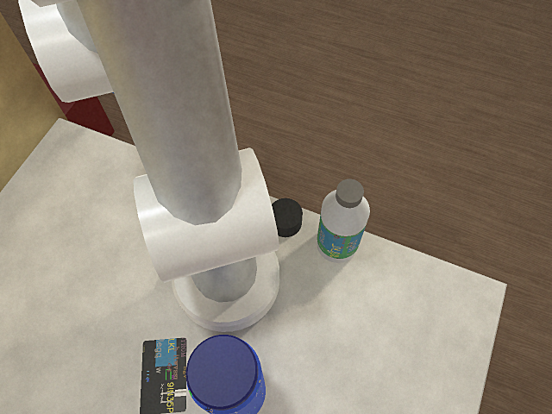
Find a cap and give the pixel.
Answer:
(287, 216)

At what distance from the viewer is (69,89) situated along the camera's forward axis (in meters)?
0.404

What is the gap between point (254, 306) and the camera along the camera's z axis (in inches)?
23.35

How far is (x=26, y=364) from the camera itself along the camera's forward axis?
1.965 ft

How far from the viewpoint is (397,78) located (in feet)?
5.433

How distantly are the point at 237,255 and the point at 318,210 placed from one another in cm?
98.9

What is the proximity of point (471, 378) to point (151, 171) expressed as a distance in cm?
45.2

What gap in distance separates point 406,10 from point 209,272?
1621mm

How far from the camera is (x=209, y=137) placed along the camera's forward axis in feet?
1.174

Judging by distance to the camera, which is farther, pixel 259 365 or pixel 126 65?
pixel 259 365

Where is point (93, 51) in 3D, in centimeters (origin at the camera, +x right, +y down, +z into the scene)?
(-14.3, -12.2, 38.2)

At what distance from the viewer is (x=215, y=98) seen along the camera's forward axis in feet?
1.128

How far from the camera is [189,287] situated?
605 millimetres

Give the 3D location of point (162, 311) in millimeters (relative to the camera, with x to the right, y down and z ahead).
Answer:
(-145, 134, 627)

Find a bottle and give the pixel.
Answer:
(342,222)

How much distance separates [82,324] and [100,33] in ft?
1.444

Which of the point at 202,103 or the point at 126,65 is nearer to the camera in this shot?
the point at 126,65

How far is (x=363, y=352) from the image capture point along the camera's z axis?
60.0cm

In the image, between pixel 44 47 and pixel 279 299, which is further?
pixel 279 299
